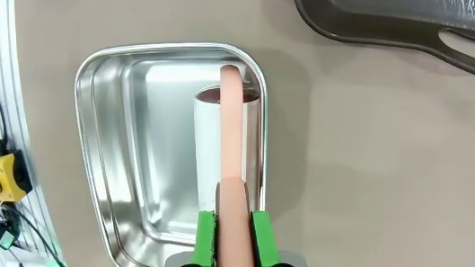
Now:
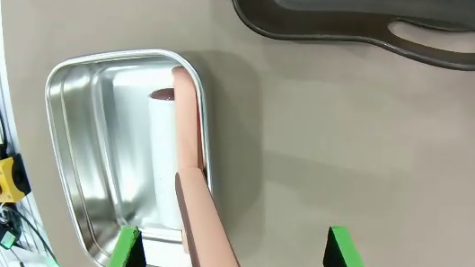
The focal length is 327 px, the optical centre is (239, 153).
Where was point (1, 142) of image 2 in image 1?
[1, 137]
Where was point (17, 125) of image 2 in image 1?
[29, 120]
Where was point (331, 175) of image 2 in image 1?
[374, 180]
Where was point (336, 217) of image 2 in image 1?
[374, 221]
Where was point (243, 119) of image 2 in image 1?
[290, 121]
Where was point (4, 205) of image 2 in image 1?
[2, 204]
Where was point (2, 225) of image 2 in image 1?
[0, 224]
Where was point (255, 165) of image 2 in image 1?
[299, 169]
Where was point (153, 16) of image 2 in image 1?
[197, 8]
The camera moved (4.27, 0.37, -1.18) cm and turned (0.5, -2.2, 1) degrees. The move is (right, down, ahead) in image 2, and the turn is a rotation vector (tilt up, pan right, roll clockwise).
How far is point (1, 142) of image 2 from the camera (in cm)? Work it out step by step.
In image 1: (1, 137)
Lens distortion: too large to triangulate
Depth by eye ≈ 50.4 cm
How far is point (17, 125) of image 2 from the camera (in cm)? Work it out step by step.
In image 1: (29, 120)
Lens distortion: too large to triangulate
Depth by eye ≈ 29.9 cm
